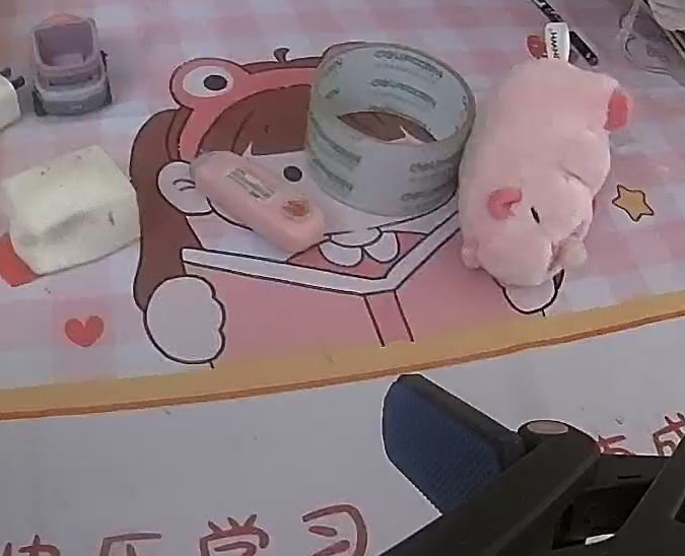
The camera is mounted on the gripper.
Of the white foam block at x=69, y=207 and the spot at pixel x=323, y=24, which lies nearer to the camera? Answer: the white foam block at x=69, y=207
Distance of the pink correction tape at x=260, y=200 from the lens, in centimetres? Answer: 34.4 centimetres
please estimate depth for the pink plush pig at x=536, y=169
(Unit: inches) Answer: 12.9 inches
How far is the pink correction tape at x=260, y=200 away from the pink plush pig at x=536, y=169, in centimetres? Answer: 12.7 centimetres
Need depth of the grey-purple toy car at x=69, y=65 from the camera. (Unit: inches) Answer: 14.8 inches
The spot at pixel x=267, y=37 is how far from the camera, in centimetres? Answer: 45.8 centimetres
